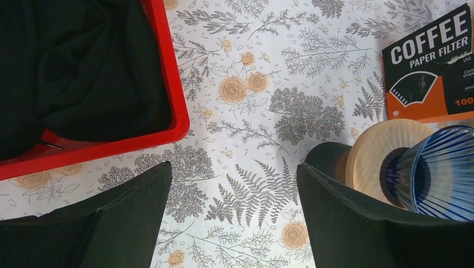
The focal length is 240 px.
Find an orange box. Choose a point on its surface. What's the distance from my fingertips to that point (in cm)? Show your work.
Where the fingertips would meet: at (234, 166), depth: about 14.9 cm
Orange box: at (429, 60), depth: about 33.8 cm
Ahead = object depth - fingertip depth = 33.8 - 14.9 = 18.9 cm
Right of the fingertips: about 27.4 cm
Down from the fingertips: about -12.8 cm
Distance = sqrt(ahead^2 + right^2 + down^2) = sqrt(18.9^2 + 27.4^2 + (-12.8)^2) = 35.7 cm
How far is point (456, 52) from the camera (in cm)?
30.6
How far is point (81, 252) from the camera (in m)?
0.06
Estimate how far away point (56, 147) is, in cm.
30.1
